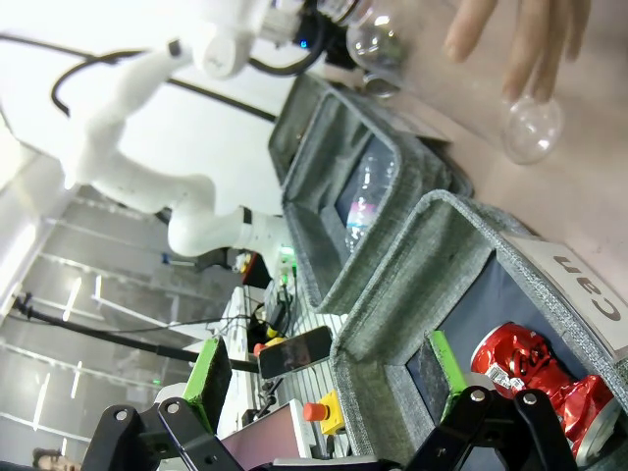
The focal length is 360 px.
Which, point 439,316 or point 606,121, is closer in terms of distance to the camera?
point 606,121

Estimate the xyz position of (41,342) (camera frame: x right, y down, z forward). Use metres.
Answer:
(-2.432, 0.893, 2.419)

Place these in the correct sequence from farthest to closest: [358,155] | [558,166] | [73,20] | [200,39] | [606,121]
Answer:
[73,20], [358,155], [200,39], [558,166], [606,121]

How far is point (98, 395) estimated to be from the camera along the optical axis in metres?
2.52

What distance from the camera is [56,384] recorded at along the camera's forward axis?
2.31 meters

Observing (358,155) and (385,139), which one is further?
(358,155)

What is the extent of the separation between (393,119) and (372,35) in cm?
22.7

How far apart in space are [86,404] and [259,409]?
8.213 feet

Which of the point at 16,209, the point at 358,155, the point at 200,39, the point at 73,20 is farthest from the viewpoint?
the point at 16,209

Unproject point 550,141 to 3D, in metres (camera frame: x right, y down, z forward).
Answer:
(0.218, -0.093, 0.269)

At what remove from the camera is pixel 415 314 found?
354 millimetres

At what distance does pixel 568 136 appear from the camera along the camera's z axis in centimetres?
25.1

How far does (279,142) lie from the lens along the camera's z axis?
35.15 inches

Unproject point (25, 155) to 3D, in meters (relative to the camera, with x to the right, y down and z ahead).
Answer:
(-2.343, -0.705, 2.133)

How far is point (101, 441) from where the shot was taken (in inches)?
2.85

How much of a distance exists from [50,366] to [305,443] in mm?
2891

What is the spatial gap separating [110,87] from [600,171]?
70.1cm

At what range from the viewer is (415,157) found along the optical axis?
1.089ft

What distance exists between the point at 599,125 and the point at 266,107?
1309 millimetres

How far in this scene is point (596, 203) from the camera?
21.9 cm

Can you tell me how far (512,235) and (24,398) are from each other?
3.37 metres

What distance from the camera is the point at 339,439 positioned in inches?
25.25

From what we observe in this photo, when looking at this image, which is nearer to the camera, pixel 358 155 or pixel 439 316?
pixel 439 316
